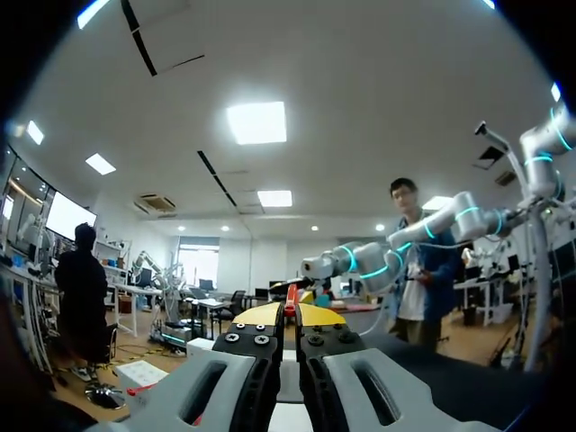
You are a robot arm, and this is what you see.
Relative to the camera, pixel (247, 103) sits at a depth of 1.6 m.
Seen from the camera, pixel (291, 93) lies at a depth of 1.5 m.
The distance from the camera to pixel (354, 170) is 2.7 m.
The depth of pixel (195, 211) exceeds that of pixel (423, 90) by 2.8 m.
A straight line from pixel (247, 103) to pixel (166, 195) would be 2.7 m long.
The vector from pixel (195, 211) to pixel (291, 93) has a length of 3.4 m.
From the viewpoint of this photo, pixel (166, 195) is 3.2 m away.
